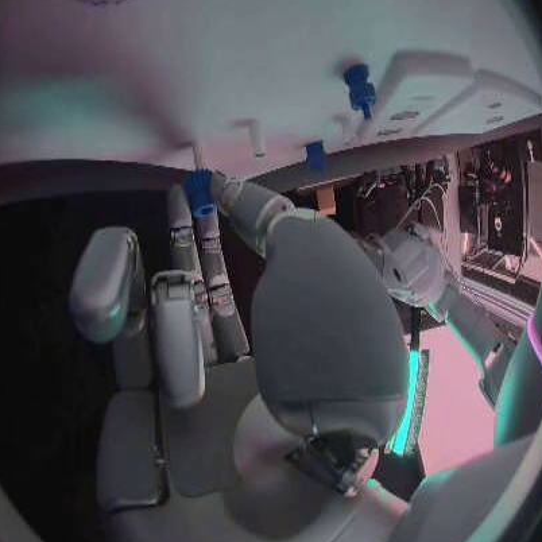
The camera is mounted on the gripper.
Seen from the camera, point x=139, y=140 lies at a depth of 7.5cm.
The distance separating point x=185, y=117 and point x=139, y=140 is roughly 3.0cm.
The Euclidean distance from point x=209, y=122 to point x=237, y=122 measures 1.9cm.
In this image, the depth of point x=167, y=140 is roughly 8.9cm.
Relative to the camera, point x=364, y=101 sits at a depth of 6.9cm.
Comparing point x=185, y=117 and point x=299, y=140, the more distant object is point x=299, y=140.
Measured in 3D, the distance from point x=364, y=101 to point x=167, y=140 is 11.4cm.
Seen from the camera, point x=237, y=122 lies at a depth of 9.8cm.
